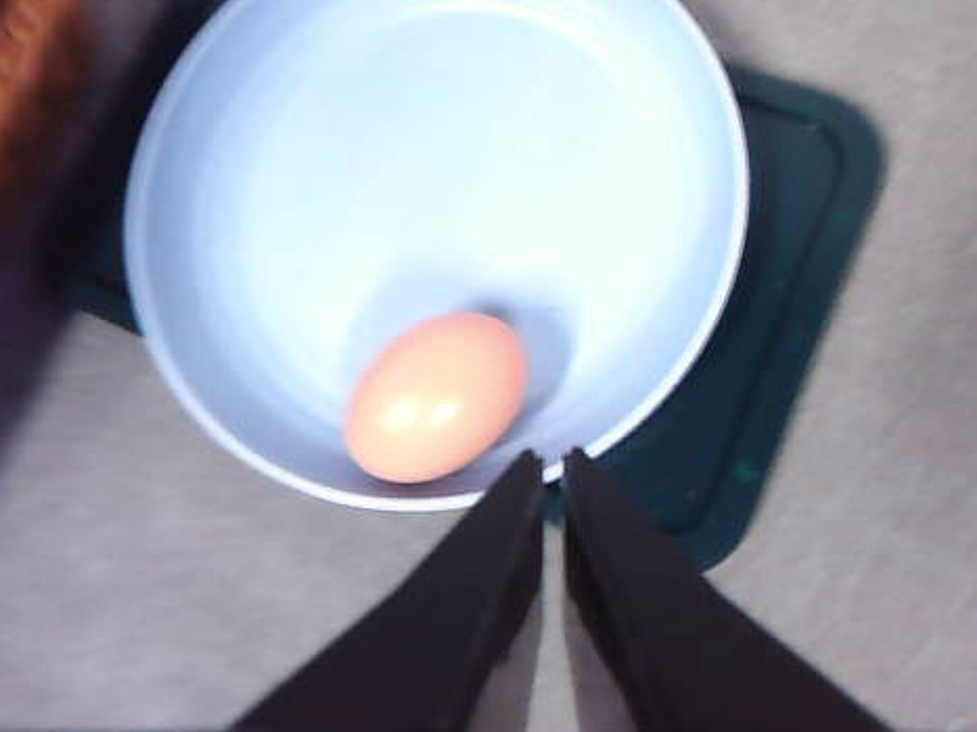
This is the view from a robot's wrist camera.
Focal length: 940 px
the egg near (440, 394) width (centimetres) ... 4.2
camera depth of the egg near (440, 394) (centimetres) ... 27.1
